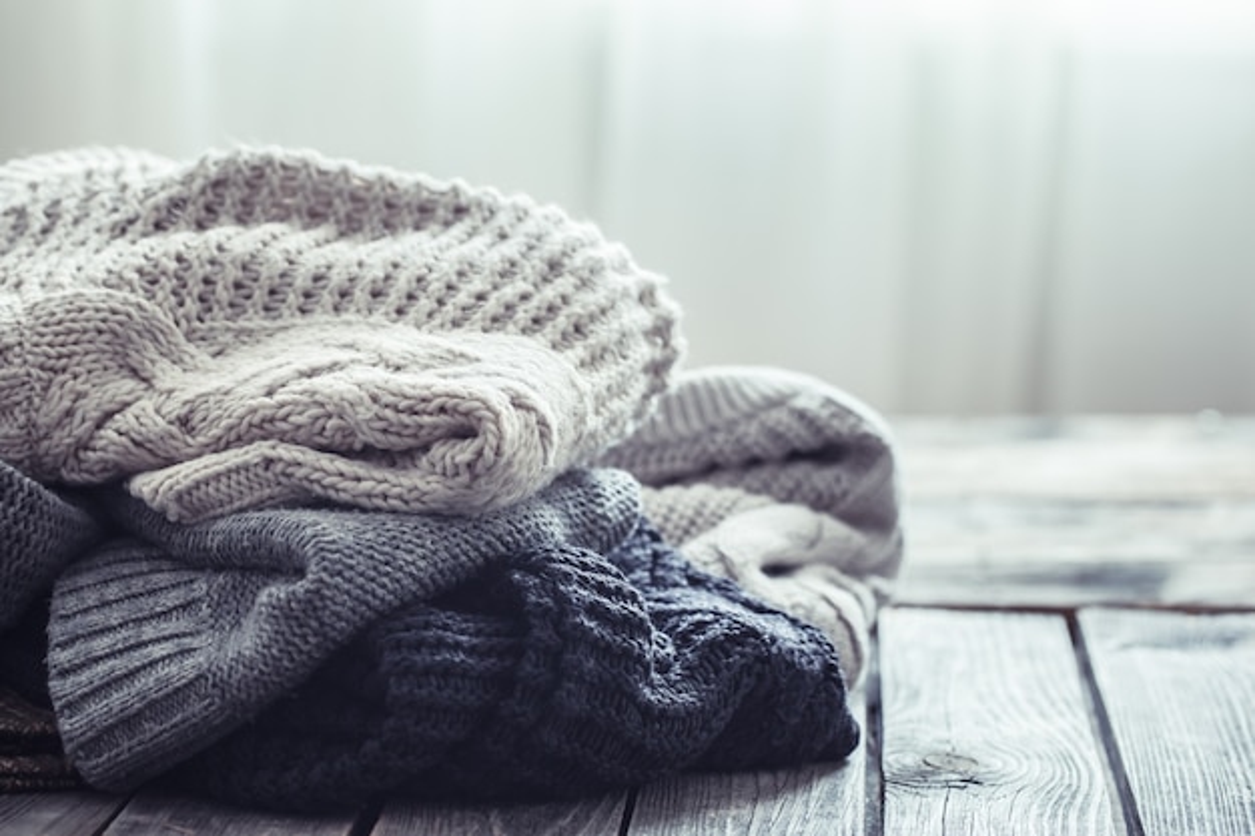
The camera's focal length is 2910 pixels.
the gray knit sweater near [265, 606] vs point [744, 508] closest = the gray knit sweater near [265, 606]
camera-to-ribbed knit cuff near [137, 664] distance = 109.2 centimetres
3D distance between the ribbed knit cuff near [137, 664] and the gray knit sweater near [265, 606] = 6.3 centimetres
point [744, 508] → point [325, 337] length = 25.9 centimetres
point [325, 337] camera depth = 115.8 centimetres
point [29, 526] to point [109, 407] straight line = 5.5 centimetres
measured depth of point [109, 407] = 113.0 centimetres
